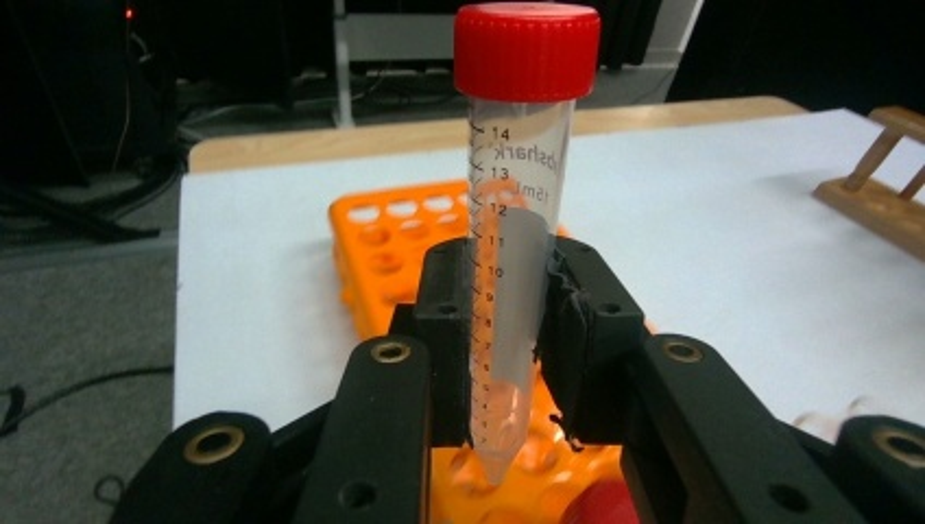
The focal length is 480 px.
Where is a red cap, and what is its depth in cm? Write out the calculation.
Location: (524, 53)
Opposite edges: (454, 52), (596, 52)
Apparent size = 596 - 454 = 142 px
Real size ≈ 2.1 cm
Distance = focal length × real size / apparent size = 480 × 2.1 / 142 = 7.1 cm
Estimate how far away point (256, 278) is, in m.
0.286
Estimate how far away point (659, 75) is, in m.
2.589
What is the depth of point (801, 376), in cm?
27.4
